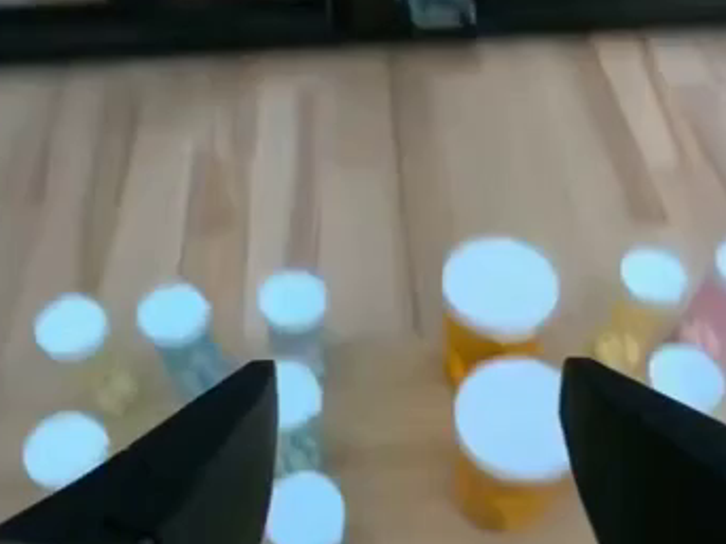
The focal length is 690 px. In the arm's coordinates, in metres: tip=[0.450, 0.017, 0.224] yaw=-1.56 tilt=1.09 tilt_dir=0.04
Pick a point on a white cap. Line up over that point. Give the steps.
White cap: at (509, 422)
Where the gripper would land: below the picture
Gap right in the picture ≈ 0.031 m
Gap up in the picture ≈ 0.059 m
Picture right, in the arm's axes = (cos(yaw), sin(yaw)) = (cos(-1.56), sin(-1.56)) = (0.011, -1.000)
Picture up, in the arm's axes = (-sin(yaw), cos(yaw)) = (1.000, 0.011)
Move = gap right * picture right + gap up * picture up = 0.031 * (0.011, -1.000) + 0.059 * (1.000, 0.011) = (0.059, -0.030) m
New position = tip + move = (0.450, 0.017) + (0.059, -0.030) = (0.509, -0.013) m
Length of the move = sqrt(0.059^2 + (-0.030)^2) = 0.066 m
Lined up to begin with (within 0.02 m)? 0.066 >= 0.02, so no
